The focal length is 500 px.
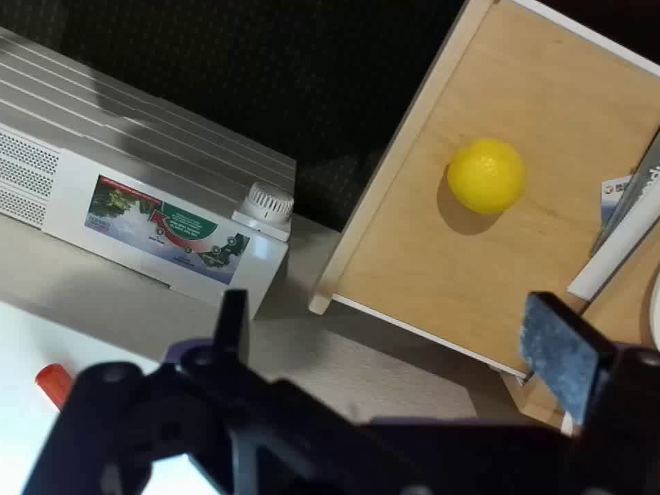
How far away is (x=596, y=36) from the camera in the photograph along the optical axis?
0.476m

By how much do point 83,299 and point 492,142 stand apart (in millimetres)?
484

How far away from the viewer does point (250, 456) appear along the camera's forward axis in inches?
3.75

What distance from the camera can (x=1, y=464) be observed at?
1.969 ft

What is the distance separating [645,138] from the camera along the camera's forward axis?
0.514 metres

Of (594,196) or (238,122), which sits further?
(238,122)

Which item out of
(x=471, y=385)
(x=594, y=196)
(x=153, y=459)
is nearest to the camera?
(x=153, y=459)

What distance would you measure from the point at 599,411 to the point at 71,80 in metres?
0.988

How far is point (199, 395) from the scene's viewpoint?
0.106 m

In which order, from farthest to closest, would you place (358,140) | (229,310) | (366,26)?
(358,140), (366,26), (229,310)

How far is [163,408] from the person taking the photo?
0.356 feet

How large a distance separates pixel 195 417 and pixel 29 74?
2.933 ft

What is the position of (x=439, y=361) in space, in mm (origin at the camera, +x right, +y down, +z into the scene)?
(179, 188, 842)

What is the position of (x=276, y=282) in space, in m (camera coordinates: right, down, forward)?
(-0.093, 0.061, 0.857)

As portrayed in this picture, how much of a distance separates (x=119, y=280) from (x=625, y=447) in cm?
64.7

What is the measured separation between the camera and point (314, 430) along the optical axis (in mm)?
86

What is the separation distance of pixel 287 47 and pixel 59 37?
515 mm

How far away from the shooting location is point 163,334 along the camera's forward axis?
0.593 metres

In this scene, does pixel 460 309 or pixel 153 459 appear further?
pixel 460 309

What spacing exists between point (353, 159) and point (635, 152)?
0.760 meters

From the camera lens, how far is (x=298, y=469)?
0.082 m

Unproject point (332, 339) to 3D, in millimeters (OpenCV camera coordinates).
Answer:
(3, 139, 761)

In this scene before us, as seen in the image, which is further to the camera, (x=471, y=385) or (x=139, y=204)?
(x=471, y=385)
